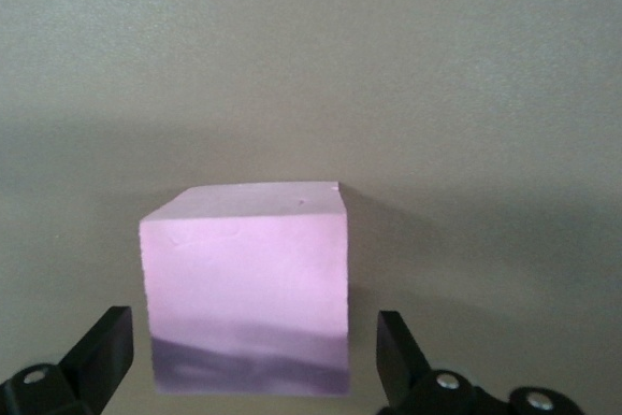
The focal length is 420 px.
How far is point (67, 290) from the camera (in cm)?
19.4
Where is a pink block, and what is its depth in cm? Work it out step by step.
Position in the image: (246, 260)
Opposite edges: (146, 290), (346, 288)
Size in pixels = √((346 - 146)² + (290 - 288)²) = 200 px
True size ≈ 5.9 cm
Distance = focal length · true size / size in pixels = 420 · 5.9 / 200 = 12.4 cm
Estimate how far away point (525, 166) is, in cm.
16.9
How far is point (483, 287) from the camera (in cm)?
17.7
